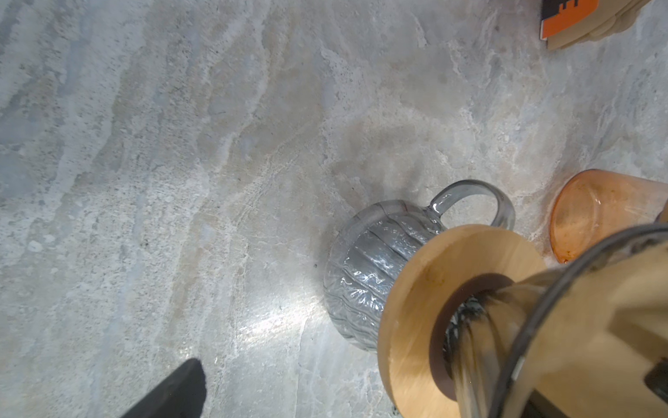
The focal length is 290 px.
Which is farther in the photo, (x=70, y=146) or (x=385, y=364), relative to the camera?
(x=70, y=146)

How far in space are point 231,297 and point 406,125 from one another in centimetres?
17.8

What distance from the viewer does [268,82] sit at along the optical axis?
0.645 feet

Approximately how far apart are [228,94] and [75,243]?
0.12 meters

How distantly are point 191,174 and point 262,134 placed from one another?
0.166ft

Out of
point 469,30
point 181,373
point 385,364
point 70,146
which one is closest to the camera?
point 181,373

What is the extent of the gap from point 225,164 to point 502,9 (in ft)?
0.86

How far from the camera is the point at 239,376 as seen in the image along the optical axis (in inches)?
8.43

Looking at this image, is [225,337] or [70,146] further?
[225,337]

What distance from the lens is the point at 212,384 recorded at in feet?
0.69

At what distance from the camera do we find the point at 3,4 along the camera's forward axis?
15.4cm

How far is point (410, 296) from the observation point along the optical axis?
0.12m

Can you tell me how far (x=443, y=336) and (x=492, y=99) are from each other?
0.21m

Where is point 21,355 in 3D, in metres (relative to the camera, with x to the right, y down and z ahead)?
(-0.178, 0.078, 0.174)

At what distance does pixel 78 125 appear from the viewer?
0.17 m

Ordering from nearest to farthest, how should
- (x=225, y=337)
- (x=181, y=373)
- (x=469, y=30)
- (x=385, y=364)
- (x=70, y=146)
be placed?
(x=181, y=373) < (x=385, y=364) < (x=70, y=146) < (x=225, y=337) < (x=469, y=30)

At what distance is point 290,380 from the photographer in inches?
8.92

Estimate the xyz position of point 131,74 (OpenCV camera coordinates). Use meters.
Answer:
(-0.117, -0.073, 0.173)

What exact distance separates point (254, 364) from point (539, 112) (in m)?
0.33

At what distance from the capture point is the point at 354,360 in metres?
0.24

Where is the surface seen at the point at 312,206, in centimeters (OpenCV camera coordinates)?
(-1.5, -0.2, 21.6)

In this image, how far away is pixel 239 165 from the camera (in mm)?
197

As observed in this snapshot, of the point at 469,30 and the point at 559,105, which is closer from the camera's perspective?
the point at 469,30
